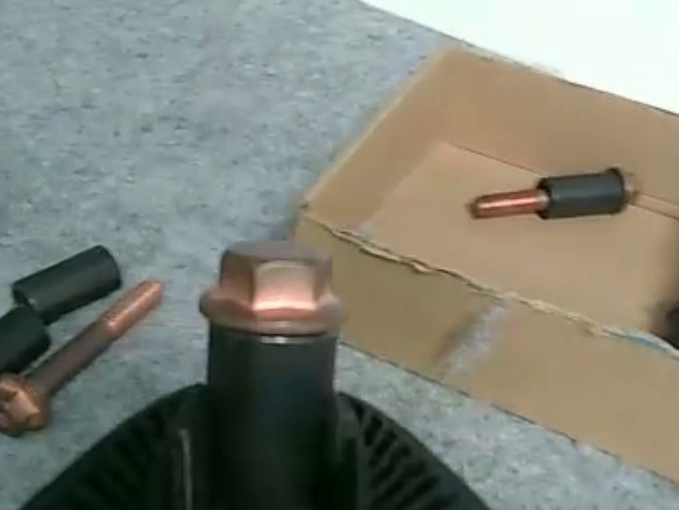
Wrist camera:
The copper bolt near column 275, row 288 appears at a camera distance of 0.113 m.
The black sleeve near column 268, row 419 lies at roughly 0.115 m from the camera.
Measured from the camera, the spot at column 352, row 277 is 0.260 m away.
